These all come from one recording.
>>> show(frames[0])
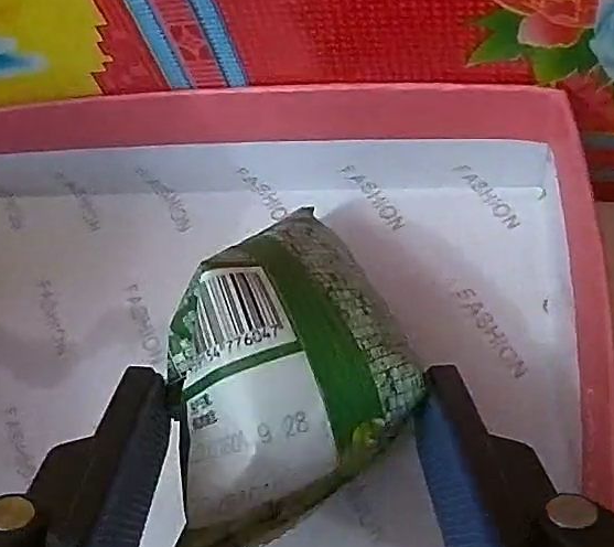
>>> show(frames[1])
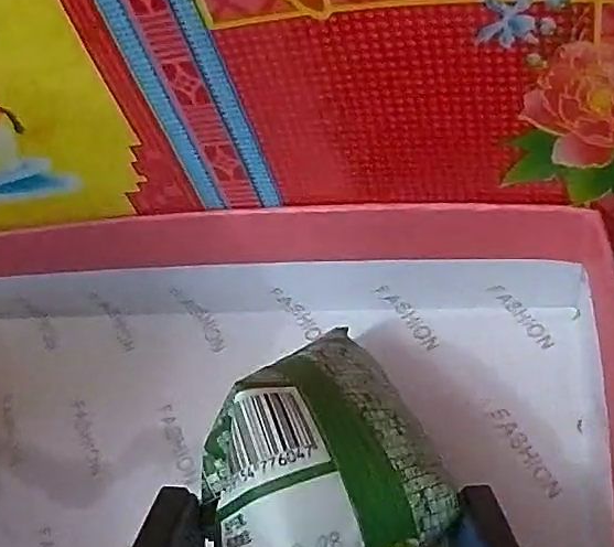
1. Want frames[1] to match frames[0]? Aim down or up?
down
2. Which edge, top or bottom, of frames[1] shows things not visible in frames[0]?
top
